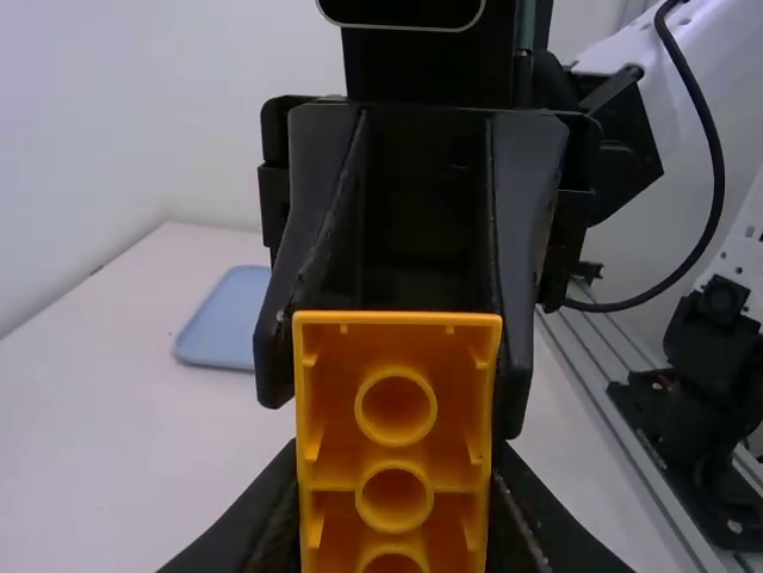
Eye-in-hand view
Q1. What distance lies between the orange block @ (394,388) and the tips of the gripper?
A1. 2.2 centimetres

